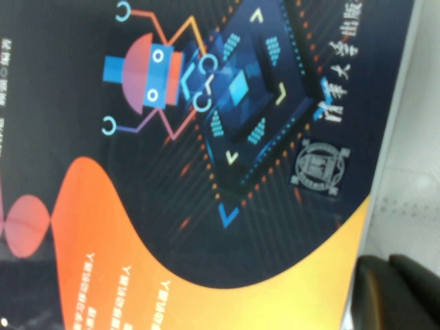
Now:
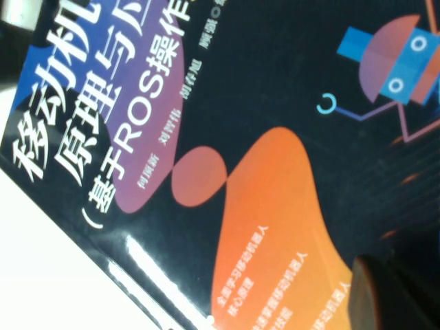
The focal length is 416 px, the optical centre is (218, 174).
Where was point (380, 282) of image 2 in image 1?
on the gripper
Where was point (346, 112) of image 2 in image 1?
[124, 128]
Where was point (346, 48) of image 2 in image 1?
[108, 74]
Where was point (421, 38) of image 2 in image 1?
[158, 51]
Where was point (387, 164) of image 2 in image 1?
[166, 163]
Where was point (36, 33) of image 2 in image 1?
out of view
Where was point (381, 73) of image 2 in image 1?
[140, 88]
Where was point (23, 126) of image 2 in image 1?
out of view
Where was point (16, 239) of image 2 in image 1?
out of view
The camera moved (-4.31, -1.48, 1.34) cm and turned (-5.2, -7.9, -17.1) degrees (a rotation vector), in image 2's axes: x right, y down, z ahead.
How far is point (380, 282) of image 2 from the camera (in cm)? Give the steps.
Same point in image 1: it moves with the camera, so can't triangulate
Estimated depth: about 9.7 cm
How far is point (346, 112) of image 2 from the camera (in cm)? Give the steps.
Same point in image 1: (124, 128)
Lens distortion: small
Without the rotation = (124, 128) rotated by (5.2, 7.9, 17.1) degrees = (204, 74)
Shift in x = 204 - 346 = -142 px
Pixels from centre = 204 - 218 = -14 px
Depth = (focal length * move right - pixels from centre * move ahead) / shift = (416 * (-4.31) - (-14) * 1.34) / (-142) = (-1792.96 - (-18.76)) / (-142) = -1774.2 / (-142) = 12.5 cm
